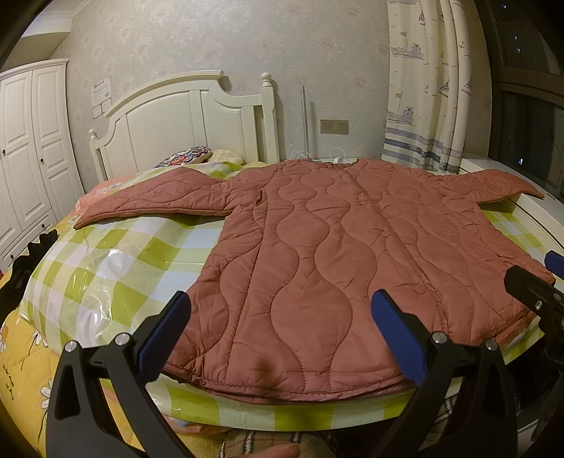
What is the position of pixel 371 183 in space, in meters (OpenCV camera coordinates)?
(0.198, -0.108, 0.438)

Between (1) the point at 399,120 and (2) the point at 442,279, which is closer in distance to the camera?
(2) the point at 442,279

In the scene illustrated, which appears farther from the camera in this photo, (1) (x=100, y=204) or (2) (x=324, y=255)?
(1) (x=100, y=204)

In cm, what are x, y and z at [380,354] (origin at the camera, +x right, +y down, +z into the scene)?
(7.9, 9.6, 14.0)

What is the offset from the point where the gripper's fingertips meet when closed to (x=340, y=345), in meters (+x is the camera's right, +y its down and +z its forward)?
(0.048, 0.056, 0.025)

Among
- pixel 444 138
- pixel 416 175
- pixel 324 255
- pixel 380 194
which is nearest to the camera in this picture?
pixel 324 255

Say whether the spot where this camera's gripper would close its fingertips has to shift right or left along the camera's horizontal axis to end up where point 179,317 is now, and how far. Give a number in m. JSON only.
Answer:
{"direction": "left", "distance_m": 0.048}

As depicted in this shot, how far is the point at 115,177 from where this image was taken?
1359mm

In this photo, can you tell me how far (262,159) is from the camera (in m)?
1.284

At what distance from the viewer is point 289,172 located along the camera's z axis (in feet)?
1.689

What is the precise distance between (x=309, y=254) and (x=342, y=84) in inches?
47.65

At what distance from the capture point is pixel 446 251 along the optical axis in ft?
0.741

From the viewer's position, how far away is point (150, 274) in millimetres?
267

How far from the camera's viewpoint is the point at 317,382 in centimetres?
13.4

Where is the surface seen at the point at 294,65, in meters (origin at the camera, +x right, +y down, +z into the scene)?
(0.079, -0.957, 0.970)

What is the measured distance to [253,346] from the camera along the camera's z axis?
15.9 centimetres

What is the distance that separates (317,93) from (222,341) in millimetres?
1295

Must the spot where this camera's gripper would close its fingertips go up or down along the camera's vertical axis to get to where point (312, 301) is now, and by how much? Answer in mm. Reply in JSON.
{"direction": "down", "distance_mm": 29}

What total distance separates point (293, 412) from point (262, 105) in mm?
1276

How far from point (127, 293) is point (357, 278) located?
28.3 cm

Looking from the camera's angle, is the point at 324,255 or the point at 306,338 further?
the point at 324,255

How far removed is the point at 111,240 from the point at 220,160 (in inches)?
35.50

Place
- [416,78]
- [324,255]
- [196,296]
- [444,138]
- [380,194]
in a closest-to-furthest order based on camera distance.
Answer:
[196,296]
[324,255]
[380,194]
[444,138]
[416,78]

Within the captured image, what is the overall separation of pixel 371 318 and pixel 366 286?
40 mm

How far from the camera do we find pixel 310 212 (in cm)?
34.2

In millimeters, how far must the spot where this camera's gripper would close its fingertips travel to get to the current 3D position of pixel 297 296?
78

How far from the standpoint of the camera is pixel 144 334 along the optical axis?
0.221 ft
